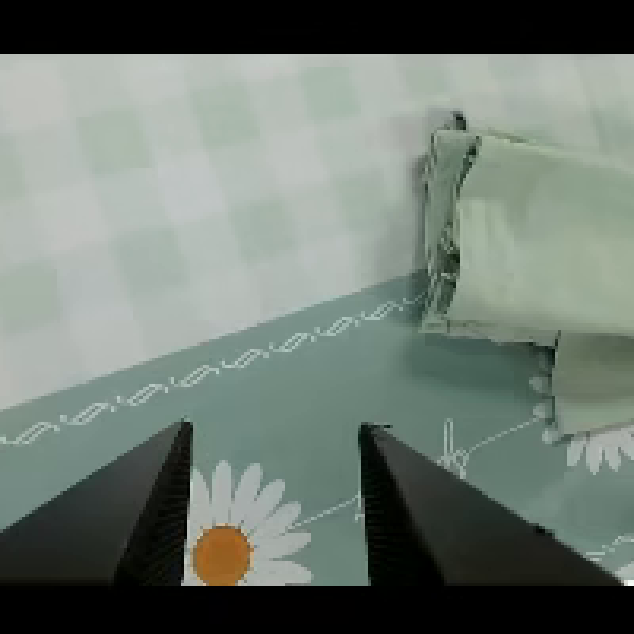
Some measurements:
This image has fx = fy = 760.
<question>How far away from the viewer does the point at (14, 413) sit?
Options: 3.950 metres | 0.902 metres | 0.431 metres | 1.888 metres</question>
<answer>0.431 metres</answer>
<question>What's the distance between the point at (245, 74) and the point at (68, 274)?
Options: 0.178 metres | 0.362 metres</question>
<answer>0.178 metres</answer>
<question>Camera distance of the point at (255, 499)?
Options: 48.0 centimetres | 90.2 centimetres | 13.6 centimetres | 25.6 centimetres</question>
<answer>48.0 centimetres</answer>
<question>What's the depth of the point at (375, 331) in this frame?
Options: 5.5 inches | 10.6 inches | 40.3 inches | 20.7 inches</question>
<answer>20.7 inches</answer>
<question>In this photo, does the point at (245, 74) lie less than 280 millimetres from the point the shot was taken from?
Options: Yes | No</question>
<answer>No</answer>
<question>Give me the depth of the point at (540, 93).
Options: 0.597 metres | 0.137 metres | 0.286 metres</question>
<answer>0.597 metres</answer>
